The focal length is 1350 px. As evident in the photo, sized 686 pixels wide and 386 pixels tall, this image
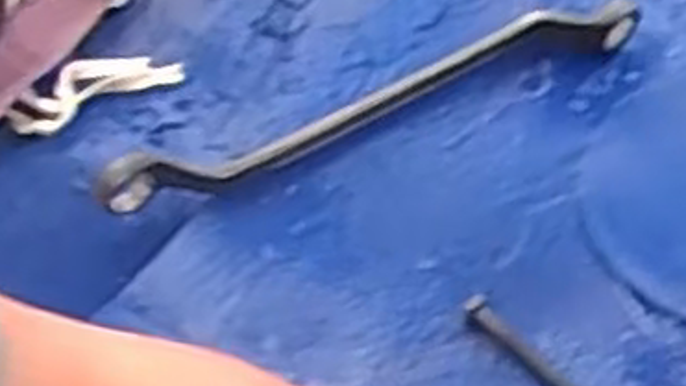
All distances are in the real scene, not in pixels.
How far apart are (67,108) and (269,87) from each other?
0.118 metres

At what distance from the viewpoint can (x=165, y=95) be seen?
81.7cm

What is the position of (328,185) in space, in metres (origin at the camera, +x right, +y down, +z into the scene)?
(-0.008, -0.004, 0.750)

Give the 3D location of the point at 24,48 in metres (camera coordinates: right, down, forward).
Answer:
(-0.188, -0.085, 0.821)

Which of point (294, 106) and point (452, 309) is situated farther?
point (294, 106)

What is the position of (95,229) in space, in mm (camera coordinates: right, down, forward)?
(-137, 21, 766)

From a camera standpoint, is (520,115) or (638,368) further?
(520,115)

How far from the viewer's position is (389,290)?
71.5 centimetres

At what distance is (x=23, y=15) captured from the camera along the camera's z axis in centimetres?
82.8

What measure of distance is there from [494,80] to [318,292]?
0.543ft

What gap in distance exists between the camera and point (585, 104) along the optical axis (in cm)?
77.8

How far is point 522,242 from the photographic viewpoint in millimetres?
734

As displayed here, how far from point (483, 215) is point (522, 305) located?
0.188 feet

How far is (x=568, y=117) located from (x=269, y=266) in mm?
194

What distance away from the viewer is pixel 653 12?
815mm

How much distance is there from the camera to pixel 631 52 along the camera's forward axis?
2.624ft

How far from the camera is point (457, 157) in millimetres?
756

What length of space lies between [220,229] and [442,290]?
128mm

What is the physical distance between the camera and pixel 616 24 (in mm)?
779
